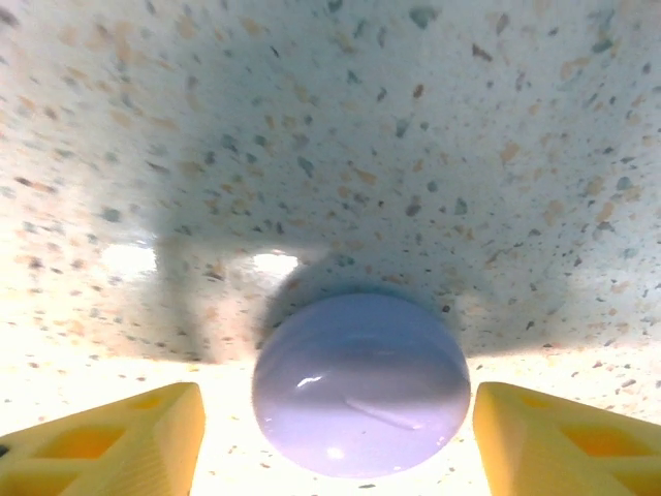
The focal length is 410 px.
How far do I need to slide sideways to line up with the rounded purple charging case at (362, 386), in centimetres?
0.5 centimeters to the right
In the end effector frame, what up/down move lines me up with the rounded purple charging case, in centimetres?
1.3 centimeters up
